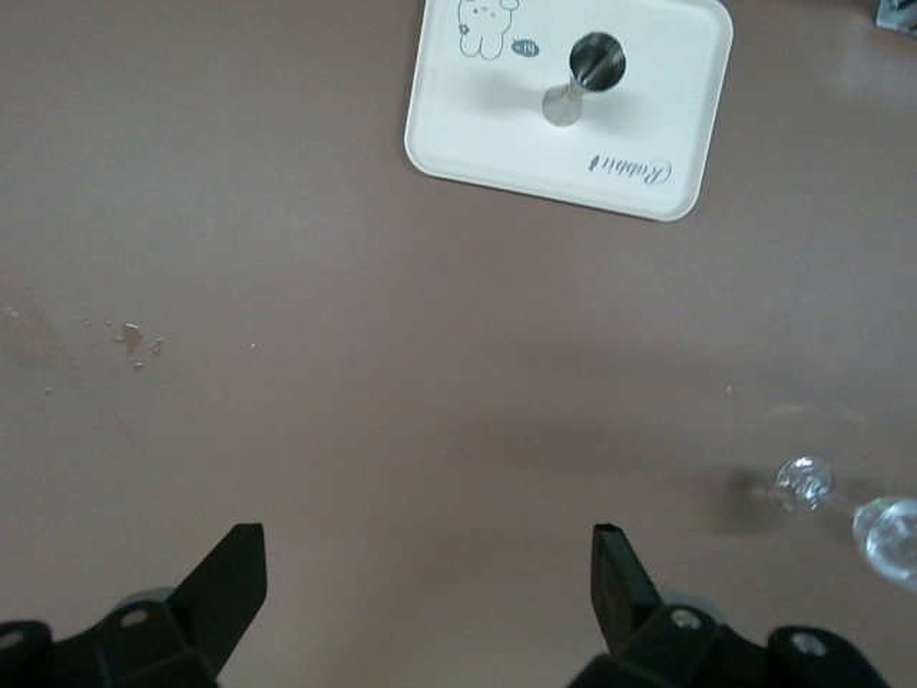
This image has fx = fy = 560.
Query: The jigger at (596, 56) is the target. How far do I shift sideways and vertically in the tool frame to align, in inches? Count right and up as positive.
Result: [4.6, 10.8]
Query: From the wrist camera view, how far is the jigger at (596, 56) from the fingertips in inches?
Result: 16.8
